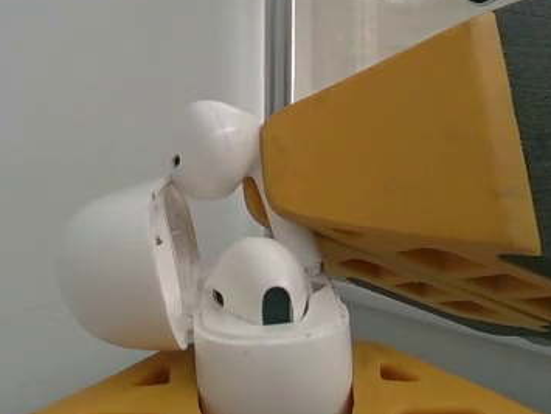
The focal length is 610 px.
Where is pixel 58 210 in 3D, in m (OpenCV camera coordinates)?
(-0.258, 0.003, 0.724)

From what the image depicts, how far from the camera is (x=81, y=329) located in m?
0.779

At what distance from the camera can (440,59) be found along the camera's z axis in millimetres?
88

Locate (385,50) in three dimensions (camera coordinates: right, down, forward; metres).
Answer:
(0.162, -0.230, 0.882)

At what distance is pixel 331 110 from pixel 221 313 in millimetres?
36

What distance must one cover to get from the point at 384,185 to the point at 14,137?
0.657 metres

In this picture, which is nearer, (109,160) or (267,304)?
(267,304)

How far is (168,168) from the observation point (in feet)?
2.769

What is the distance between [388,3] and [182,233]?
0.847m

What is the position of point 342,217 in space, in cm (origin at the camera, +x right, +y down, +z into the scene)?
(1.0, 0.1, 9.2)

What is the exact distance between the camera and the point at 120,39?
75.1 centimetres

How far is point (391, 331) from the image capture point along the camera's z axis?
95.6 centimetres

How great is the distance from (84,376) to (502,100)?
79.5 centimetres

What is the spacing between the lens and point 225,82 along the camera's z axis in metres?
0.901

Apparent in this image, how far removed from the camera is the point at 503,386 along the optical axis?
0.858m

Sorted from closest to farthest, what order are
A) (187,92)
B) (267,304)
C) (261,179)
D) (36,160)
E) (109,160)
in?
(267,304), (261,179), (36,160), (109,160), (187,92)

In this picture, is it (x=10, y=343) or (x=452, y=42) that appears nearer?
(x=452, y=42)

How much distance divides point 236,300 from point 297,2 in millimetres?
917

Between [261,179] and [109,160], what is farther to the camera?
[109,160]

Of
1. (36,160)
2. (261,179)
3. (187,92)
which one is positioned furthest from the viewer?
(187,92)

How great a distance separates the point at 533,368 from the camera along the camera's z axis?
83.0cm

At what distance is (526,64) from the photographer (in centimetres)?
8.8

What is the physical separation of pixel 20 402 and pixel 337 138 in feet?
2.447
